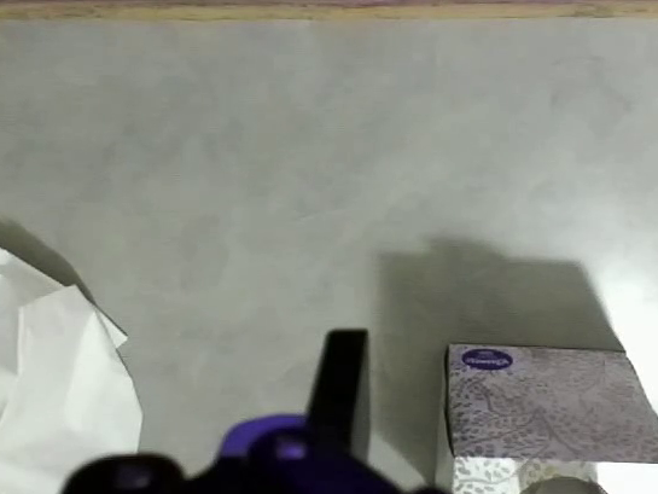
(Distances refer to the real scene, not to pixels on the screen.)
From the spot at pixel (656, 294) to the spot at pixel (124, 228) it is 32.4 centimeters.
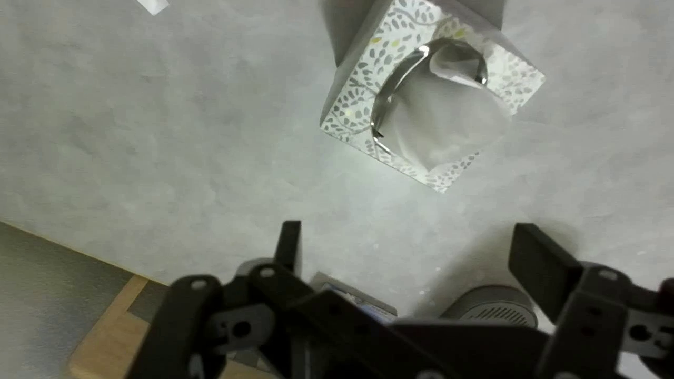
From the spot at pixel (485, 192) to the spot at pixel (112, 137) it is 46.5 centimeters.
